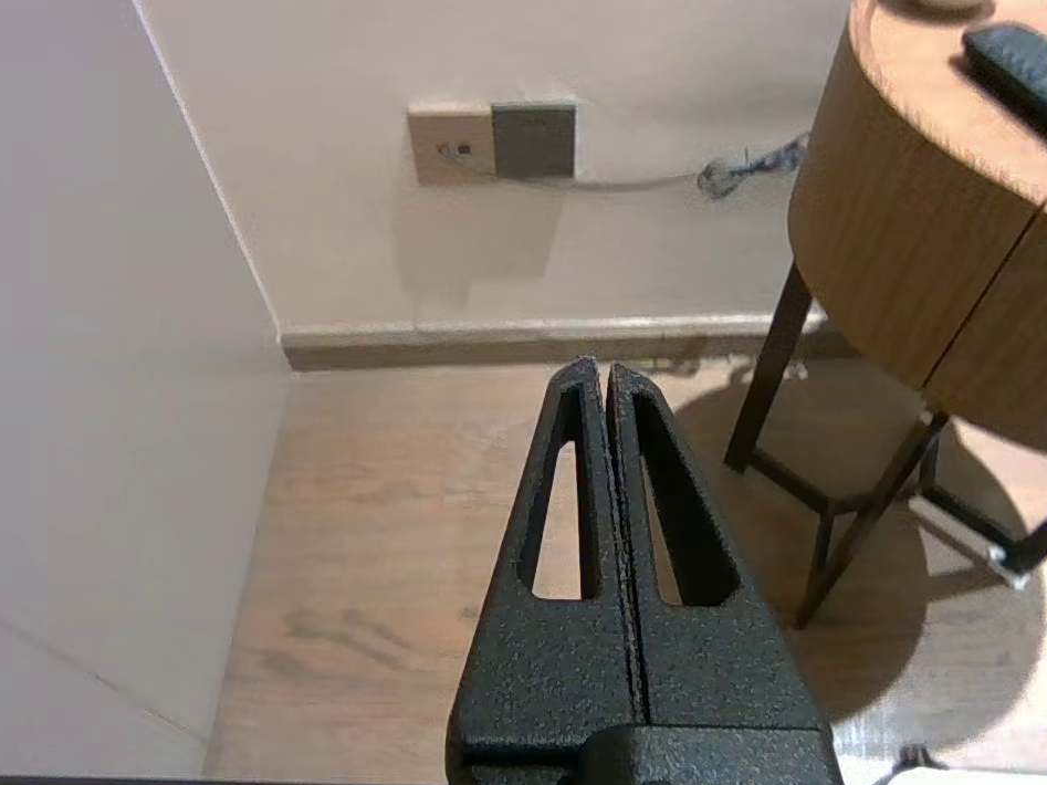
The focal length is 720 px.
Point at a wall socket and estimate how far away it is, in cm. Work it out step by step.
Pixel: (511, 139)
Endpoints: (412, 145), (574, 142)
Apparent size = √((574 - 412)² + (145 - 142)²) = 162 px
Real size ≈ 18.9 cm
Depth = focal length × real size / apparent size = 720 × 18.9 / 162 = 84.0 cm
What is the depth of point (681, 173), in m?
0.877
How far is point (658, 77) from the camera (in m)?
0.772
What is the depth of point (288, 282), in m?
1.013
